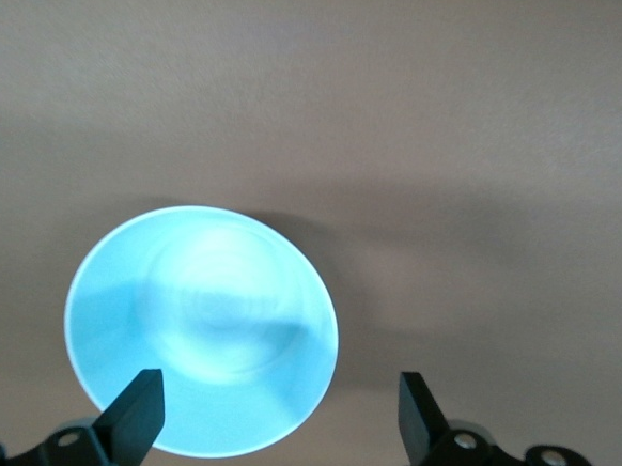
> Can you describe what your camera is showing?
A light blue bowl sits on a plain grey-brown surface, with the two black fingers of my gripper at the bottom of the view.
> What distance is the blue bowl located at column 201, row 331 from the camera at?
22.3 cm
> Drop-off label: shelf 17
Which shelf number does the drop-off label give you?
Shelf 17
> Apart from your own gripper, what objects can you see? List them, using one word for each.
Bowl
